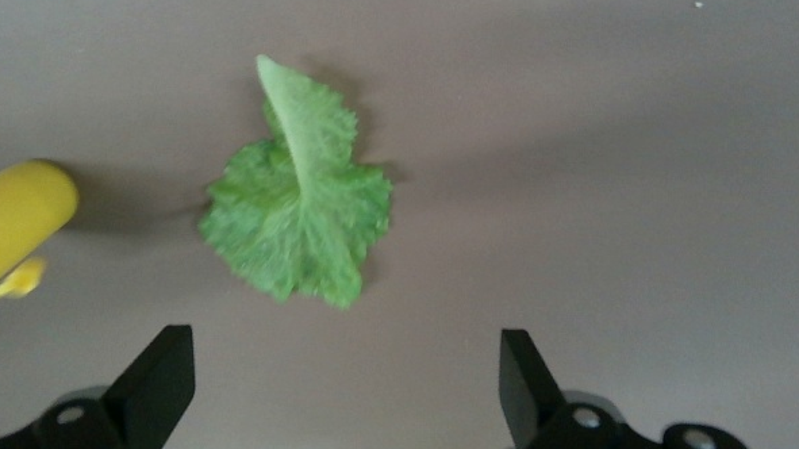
[INFO] shift to point the gripper at the bottle located at (4, 223): Left: 185 mm, up: 9 mm.
[INFO] the lettuce located at (298, 196) lateral position vs fingertips: Left: 41 mm.
[INFO] end effector to the lettuce located at (298, 196) axial: 156 mm.
[INFO] tool tip to the bottle located at (4, 223) along axis: 107 mm.
[INFO] gripper line to the lettuce located at (298, 196), vertical (wrist cam): Up: 13 mm.
